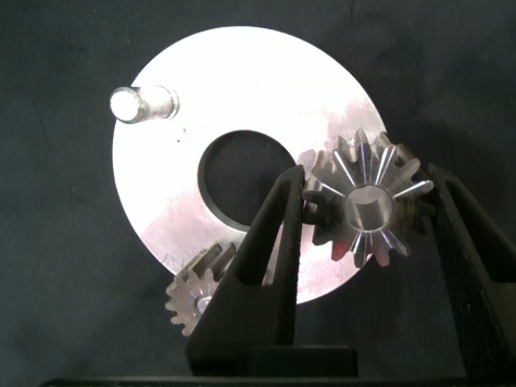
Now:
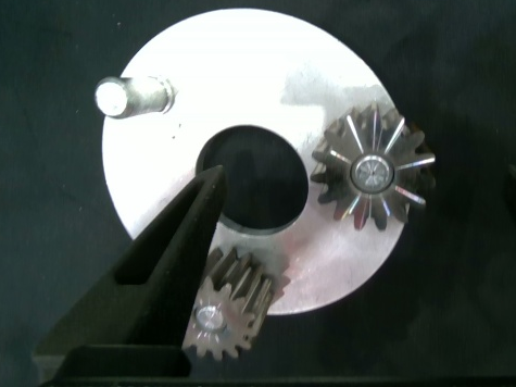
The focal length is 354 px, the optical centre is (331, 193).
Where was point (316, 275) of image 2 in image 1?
[309, 268]
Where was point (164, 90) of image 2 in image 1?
[171, 99]
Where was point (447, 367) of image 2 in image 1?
[433, 356]
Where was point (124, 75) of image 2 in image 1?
[134, 85]
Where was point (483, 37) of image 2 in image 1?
[455, 49]
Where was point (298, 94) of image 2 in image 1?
[290, 101]
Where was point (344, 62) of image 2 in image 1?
[332, 72]
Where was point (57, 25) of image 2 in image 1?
[73, 42]
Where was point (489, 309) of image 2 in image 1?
hidden
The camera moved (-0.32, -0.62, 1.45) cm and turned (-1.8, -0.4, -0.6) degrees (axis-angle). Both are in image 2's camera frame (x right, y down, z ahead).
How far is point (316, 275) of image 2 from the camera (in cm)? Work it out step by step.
Match in image 1: (309, 268)
Lens distortion: small
Without the rotation = (309, 268) rotated by (1.8, 0.4, 0.6) degrees = (311, 256)
Shift in y = 256 - 275 = -19 px
Pixels from centre = 256 - 193 = 63 px
Depth = (focal length * move down - pixels from centre * move ahead) / shift = (354 * (-0.62) - 63 * 1.45) / (-19) = (-219.48 - 91.35) / (-19) = -310.83 / (-19) = 16.4 cm
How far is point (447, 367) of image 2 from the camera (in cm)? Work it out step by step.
Match in image 1: (433, 356)
Lens distortion: small
Without the rotation = (433, 356) rotated by (1.8, 0.4, 0.6) degrees = (433, 344)
Shift in y = 344 - 367 = -23 px
Pixels from centre = 344 - 193 = 151 px
Depth = (focal length * move down - pixels from centre * move ahead) / shift = (354 * (-0.62) - 151 * 1.45) / (-23) = (-219.48 - 218.95) / (-23) = -438.43 / (-23) = 19.1 cm
